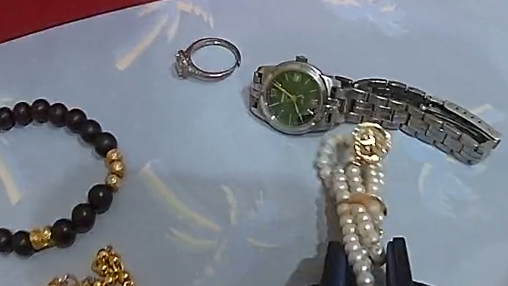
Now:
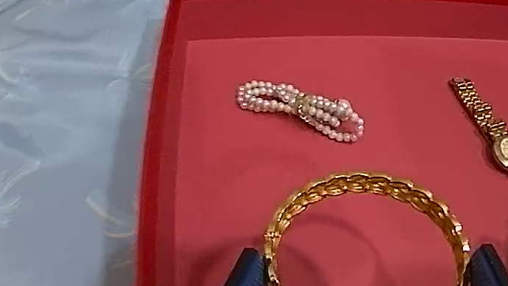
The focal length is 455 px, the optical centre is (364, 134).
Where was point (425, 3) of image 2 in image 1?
out of view
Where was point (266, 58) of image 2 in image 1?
out of view
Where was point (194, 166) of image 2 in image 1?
out of view
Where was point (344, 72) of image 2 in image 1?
out of view
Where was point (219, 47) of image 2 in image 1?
out of view
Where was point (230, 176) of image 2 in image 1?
out of view
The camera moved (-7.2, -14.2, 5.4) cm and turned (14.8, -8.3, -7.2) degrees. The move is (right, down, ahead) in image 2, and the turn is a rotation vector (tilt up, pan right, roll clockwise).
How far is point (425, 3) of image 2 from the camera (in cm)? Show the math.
In image 1: out of view, so can't triangulate
Depth ≈ 27.3 cm
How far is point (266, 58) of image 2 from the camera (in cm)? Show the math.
In image 1: out of view, so can't triangulate
Depth ≈ 25.7 cm
